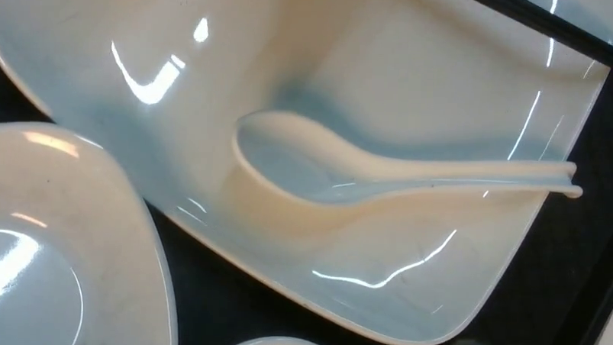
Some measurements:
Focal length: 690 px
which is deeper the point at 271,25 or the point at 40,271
Looks like the point at 271,25.

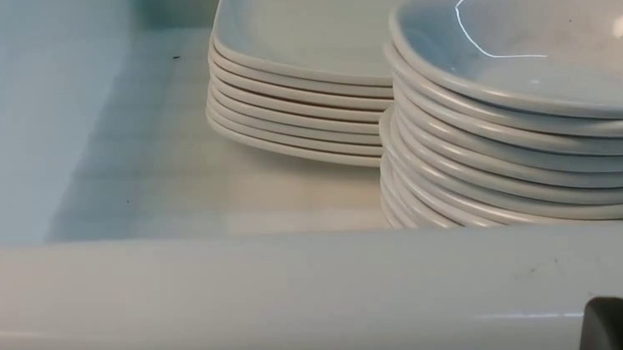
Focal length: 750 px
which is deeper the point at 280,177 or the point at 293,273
Looks like the point at 280,177.

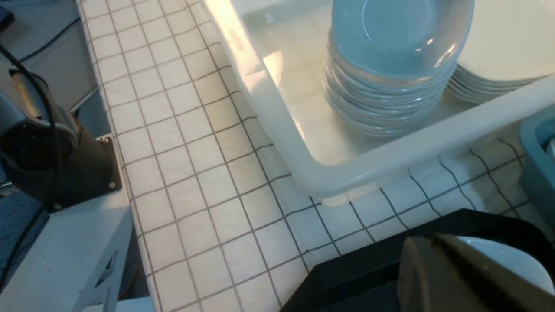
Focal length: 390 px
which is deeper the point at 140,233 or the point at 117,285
Looks like the point at 117,285.

